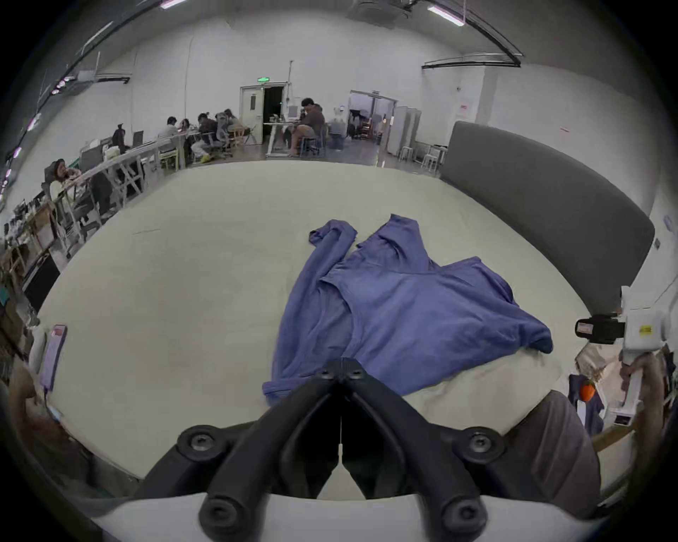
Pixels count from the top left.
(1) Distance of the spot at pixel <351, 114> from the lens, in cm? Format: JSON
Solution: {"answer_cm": 564.3}
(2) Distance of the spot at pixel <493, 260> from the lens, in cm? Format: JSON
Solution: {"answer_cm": 50.4}
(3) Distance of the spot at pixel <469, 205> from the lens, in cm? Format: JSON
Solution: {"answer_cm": 92.7}
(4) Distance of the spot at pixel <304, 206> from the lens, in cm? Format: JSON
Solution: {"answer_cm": 59.1}
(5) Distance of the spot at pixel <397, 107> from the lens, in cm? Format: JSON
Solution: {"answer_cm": 511.2}
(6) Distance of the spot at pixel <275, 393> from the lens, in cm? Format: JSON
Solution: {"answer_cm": 19.5}
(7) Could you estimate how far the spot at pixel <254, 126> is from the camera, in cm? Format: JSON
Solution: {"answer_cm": 501.7}
